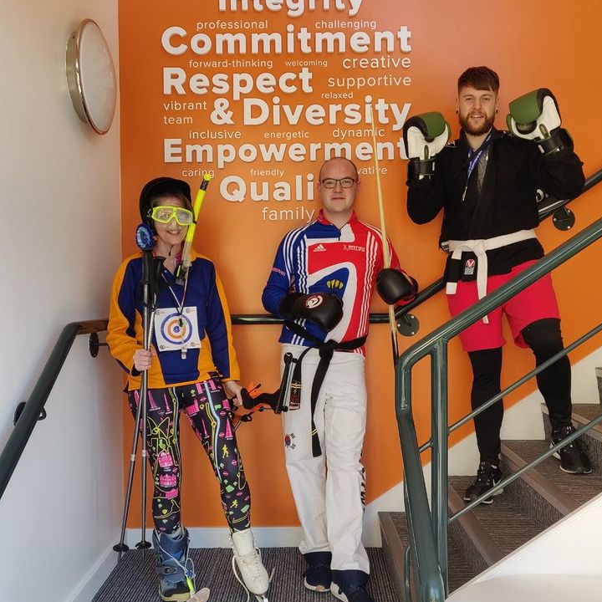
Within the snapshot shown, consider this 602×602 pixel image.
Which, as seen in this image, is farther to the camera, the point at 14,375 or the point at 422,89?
the point at 422,89

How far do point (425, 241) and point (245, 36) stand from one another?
1.27 meters

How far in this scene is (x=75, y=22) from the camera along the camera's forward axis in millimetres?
2423

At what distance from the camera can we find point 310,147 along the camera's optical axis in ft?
9.31

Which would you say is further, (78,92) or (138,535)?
(138,535)

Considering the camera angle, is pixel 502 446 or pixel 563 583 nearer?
pixel 563 583

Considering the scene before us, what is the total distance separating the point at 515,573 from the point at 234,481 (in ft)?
3.69

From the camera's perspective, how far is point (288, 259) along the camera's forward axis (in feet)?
8.58

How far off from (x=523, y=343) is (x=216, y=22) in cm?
199

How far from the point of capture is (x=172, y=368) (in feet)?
7.83

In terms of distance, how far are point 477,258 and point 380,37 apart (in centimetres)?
117

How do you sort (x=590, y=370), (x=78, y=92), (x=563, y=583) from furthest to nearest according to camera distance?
(x=590, y=370), (x=78, y=92), (x=563, y=583)

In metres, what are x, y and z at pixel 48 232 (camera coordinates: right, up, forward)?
(-0.88, 0.24, 2.13)

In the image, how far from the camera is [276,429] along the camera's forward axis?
2.88 metres

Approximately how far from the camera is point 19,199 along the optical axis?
1.93 metres

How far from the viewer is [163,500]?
7.73 ft

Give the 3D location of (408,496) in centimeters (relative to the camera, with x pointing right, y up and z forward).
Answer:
(23, -41, 130)

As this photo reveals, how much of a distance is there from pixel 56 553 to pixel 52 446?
379 mm

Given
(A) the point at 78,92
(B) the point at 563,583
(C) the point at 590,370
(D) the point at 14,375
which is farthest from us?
(C) the point at 590,370

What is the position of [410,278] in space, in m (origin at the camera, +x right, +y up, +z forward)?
(0.43, 0.09, 2.43)

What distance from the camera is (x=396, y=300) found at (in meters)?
2.35

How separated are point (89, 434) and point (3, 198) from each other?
1065 millimetres

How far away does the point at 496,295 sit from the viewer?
150 centimetres
